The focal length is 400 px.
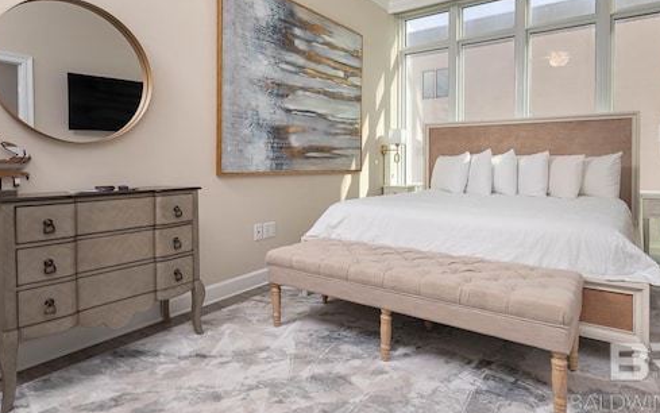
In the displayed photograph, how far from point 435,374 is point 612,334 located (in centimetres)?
87

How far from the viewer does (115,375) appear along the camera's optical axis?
1996 millimetres

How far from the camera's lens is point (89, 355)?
2216mm

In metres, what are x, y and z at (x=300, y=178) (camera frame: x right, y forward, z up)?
(-0.27, 3.73, 0.26)

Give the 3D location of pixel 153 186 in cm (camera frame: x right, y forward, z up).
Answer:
(-106, 249, 12)

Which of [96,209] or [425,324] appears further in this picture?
[425,324]

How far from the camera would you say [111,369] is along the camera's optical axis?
206 cm

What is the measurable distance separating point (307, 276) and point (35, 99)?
1.64 m

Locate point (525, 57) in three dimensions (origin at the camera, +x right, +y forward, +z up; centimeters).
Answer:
(215, 424, 164)

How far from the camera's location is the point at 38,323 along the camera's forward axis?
5.84 ft

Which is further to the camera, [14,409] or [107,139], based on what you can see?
[107,139]

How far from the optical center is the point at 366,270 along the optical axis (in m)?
2.06

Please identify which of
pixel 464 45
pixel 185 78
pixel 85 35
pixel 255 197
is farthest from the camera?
pixel 464 45

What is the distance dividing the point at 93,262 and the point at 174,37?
5.00 ft

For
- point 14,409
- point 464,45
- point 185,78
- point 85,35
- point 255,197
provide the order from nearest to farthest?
point 14,409 < point 85,35 < point 185,78 < point 255,197 < point 464,45

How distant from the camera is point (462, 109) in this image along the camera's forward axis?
4738 millimetres

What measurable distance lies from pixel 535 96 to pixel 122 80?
12.9 ft

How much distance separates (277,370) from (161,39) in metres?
2.08

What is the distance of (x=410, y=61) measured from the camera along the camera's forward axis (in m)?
5.14

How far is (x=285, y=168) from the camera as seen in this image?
3.49 metres

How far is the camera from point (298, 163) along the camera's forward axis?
3.64m

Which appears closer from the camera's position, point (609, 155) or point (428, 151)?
point (609, 155)

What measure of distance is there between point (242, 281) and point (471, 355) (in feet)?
5.96
